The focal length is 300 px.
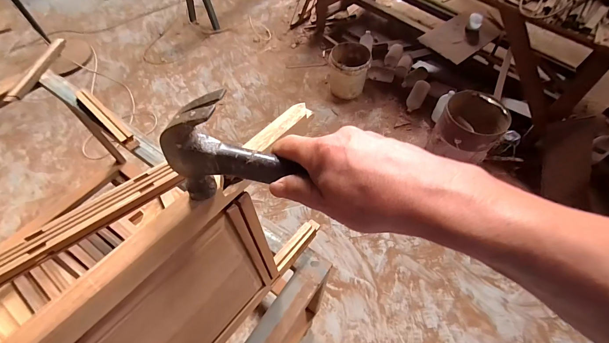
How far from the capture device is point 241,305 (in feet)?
1.736

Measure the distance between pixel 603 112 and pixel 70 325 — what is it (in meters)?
2.226

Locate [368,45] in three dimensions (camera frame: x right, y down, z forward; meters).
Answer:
(0.406, -0.794, 1.866)

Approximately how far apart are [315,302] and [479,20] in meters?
1.840

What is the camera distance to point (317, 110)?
71.49 inches

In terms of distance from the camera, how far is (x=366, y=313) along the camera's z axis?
120.7cm

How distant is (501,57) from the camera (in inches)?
70.92

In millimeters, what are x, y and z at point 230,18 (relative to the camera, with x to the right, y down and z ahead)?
(-571, -1171, 2269)

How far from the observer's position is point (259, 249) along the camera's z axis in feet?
1.531

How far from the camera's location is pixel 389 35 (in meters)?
2.127

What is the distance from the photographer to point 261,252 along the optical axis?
474 millimetres

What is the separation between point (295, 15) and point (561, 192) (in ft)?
6.564

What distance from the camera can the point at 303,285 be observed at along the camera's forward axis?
1.968 feet

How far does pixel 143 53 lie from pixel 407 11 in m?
1.959

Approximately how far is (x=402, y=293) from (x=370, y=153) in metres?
1.258

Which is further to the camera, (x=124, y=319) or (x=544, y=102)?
(x=544, y=102)

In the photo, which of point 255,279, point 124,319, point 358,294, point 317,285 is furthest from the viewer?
point 358,294

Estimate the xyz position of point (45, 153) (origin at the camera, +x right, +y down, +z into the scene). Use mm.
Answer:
(-1424, -100, 1629)

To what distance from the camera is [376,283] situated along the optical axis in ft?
4.261

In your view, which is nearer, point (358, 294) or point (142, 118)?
point (358, 294)

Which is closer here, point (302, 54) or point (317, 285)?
point (317, 285)

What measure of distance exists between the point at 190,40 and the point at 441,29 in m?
1.732

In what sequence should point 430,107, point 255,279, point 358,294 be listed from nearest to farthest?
1. point 255,279
2. point 358,294
3. point 430,107
